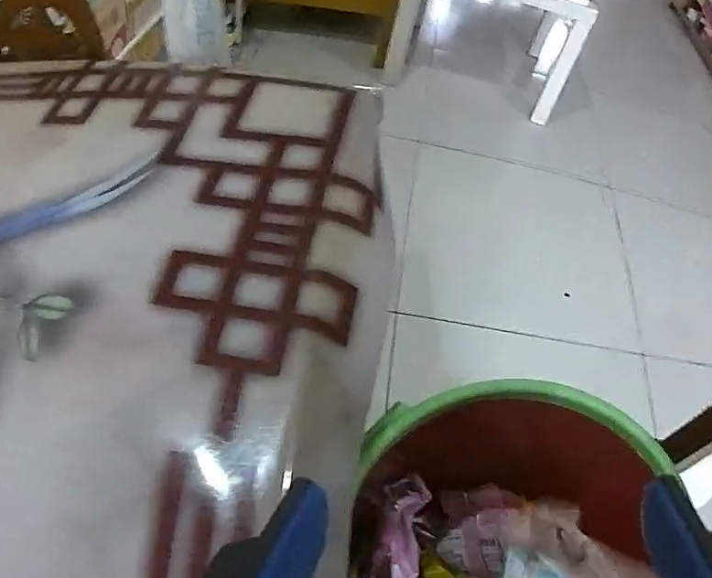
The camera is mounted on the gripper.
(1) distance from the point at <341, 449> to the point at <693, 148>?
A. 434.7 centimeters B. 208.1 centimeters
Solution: B. 208.1 centimeters
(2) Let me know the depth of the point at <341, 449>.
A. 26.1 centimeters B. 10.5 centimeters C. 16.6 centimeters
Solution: A. 26.1 centimeters
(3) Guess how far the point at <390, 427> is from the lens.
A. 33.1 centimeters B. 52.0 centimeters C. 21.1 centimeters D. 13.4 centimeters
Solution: A. 33.1 centimeters
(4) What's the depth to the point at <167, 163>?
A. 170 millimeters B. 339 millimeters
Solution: B. 339 millimeters
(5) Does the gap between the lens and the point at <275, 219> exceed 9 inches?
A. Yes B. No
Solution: A. Yes
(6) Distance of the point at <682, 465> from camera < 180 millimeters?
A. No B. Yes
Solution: A. No
